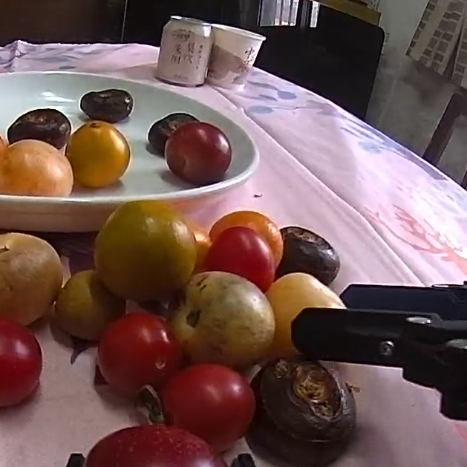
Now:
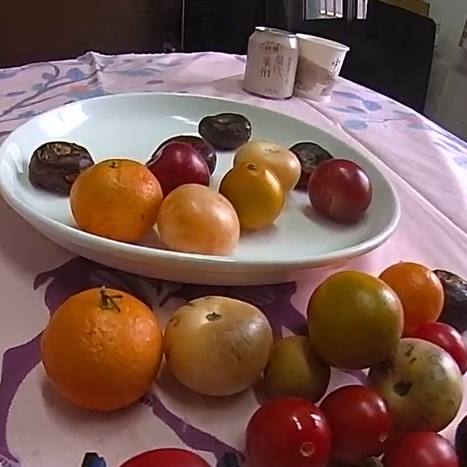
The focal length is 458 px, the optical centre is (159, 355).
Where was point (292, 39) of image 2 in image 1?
[206, 28]
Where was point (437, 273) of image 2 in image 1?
[288, 227]
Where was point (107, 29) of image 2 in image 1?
[51, 23]
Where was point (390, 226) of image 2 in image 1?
[235, 179]
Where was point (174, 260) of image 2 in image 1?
out of view
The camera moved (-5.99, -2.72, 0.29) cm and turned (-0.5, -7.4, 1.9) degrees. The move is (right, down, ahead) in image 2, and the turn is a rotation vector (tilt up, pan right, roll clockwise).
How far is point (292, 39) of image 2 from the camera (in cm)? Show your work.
In image 1: (206, 28)
Lens distortion: too large to triangulate
Depth by eye ≈ 44.7 cm
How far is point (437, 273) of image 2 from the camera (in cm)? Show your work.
In image 1: (288, 227)
Lens distortion: too large to triangulate
Depth by eye ≈ 22.4 cm
